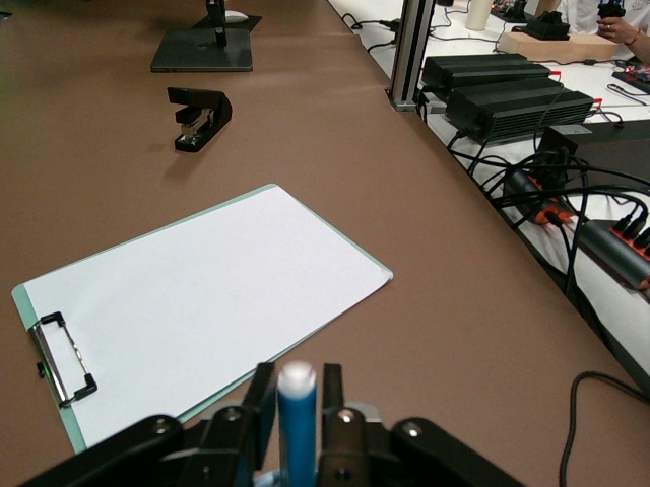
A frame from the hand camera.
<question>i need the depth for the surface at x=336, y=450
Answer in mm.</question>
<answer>98 millimeters</answer>
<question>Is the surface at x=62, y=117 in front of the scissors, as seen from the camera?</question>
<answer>can't see any scissors</answer>
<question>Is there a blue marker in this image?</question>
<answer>yep</answer>
